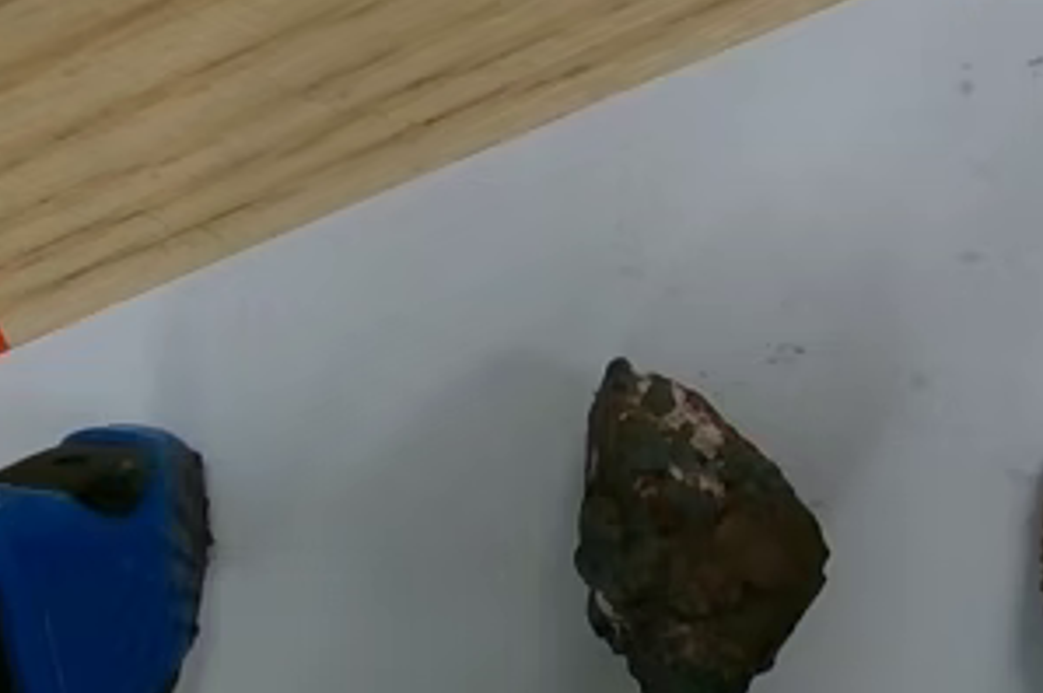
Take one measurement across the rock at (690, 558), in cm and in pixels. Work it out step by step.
Physical size ≈ 2.0 cm
Endpoints: (586, 454), (779, 647)
Size in pixels = √((779 - 586)² + (647 - 454)²) = 273 px
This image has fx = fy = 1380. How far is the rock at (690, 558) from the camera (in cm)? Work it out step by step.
Depth = focal length × physical size / size in pixels = 1380 × 2.0 / 273 = 10.1 cm
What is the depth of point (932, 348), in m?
0.113
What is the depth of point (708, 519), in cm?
9.9
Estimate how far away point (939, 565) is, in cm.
12.0
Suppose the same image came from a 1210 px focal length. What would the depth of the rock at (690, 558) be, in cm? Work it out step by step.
Depth = focal length × physical size / size in pixels = 1210 × 2.0 / 273 = 8.9 cm
